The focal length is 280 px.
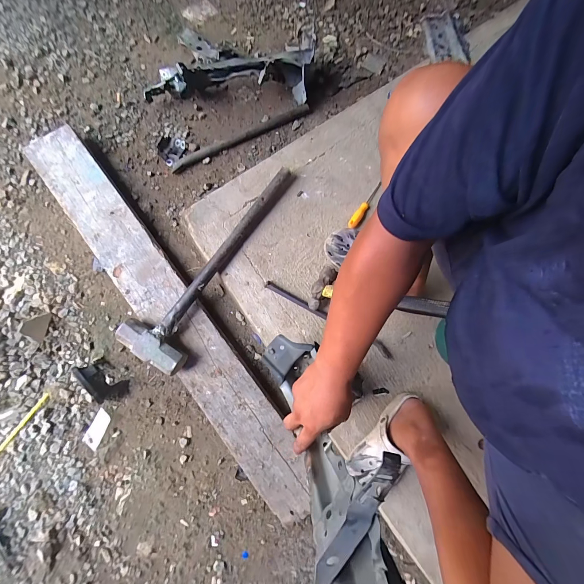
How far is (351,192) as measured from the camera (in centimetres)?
82.8

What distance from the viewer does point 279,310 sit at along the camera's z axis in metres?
0.760

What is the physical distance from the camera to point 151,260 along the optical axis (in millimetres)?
782

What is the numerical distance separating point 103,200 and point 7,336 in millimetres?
472

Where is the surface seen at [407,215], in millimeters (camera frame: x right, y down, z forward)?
(120, -80, 290)

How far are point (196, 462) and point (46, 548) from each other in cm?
40.9

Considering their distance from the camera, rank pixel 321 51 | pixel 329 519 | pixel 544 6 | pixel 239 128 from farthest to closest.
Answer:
pixel 321 51, pixel 239 128, pixel 329 519, pixel 544 6

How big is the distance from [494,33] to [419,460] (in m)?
1.369

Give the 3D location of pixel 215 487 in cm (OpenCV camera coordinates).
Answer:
(-20.2, 51.1, 74.7)

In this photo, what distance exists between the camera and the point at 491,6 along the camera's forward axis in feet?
3.692

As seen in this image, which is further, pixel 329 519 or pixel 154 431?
pixel 154 431

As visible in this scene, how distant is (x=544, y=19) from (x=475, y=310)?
0.785 ft

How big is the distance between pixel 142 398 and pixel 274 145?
2.819ft

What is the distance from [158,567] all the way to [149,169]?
1.102 m

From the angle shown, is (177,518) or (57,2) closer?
(177,518)

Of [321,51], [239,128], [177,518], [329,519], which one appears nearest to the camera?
[329,519]

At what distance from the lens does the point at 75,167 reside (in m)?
0.816

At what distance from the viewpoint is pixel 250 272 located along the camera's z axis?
2.520ft

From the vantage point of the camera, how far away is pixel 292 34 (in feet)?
3.319

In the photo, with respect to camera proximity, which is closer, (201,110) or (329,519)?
(329,519)

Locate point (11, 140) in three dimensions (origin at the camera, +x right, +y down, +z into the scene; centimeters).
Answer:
(-89.9, -48.7, 89.3)

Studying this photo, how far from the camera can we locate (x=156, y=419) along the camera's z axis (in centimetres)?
76.9

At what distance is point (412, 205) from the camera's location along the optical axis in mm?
279
